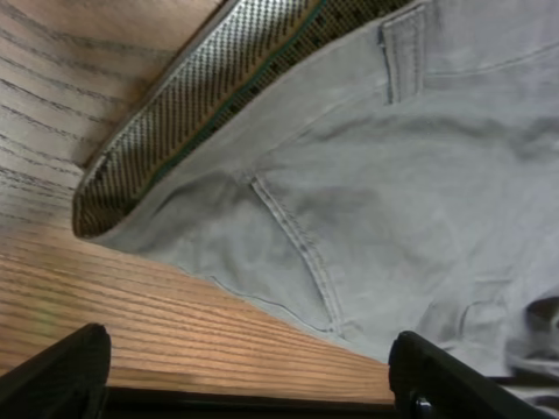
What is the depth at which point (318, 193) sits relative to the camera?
7.13 inches

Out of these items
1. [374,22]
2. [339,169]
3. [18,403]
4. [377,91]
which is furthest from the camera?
[339,169]

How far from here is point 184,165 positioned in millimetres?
141

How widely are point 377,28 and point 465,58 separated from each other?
0.154ft

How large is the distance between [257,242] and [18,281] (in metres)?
0.104

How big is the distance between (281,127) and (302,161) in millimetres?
22

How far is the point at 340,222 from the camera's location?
7.88 inches

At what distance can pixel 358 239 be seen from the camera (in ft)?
0.701

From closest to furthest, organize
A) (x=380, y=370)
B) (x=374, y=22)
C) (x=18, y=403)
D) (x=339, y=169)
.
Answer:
1. (x=18, y=403)
2. (x=374, y=22)
3. (x=339, y=169)
4. (x=380, y=370)

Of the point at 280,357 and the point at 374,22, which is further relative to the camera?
the point at 280,357

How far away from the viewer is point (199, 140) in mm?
137

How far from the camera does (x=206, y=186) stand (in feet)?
0.496

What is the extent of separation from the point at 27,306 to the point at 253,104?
0.132 meters

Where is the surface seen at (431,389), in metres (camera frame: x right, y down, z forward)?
(0.030, 0.036, 0.077)

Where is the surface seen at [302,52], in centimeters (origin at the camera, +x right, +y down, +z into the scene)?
(0.8, -5.4, 13.0)

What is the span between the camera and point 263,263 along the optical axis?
7.60 inches

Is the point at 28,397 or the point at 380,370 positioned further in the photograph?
the point at 380,370

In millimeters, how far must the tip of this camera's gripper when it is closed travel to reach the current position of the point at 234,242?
83

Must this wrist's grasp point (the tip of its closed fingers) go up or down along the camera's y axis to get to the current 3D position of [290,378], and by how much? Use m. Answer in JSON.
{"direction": "down", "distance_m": 0.104}

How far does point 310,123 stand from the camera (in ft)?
0.497

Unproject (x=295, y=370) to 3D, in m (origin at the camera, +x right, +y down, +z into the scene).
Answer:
(0.012, 0.127, 0.299)

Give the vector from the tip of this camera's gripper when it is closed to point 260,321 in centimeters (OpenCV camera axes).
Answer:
(-0.5, 3.6, 14.0)

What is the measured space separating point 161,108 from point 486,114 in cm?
15.3

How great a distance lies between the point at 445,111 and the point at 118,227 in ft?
0.491

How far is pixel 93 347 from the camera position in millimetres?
84

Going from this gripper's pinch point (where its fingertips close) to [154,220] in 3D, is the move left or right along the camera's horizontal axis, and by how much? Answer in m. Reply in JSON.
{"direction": "left", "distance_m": 0.042}

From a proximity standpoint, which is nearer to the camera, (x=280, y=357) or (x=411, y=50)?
(x=411, y=50)
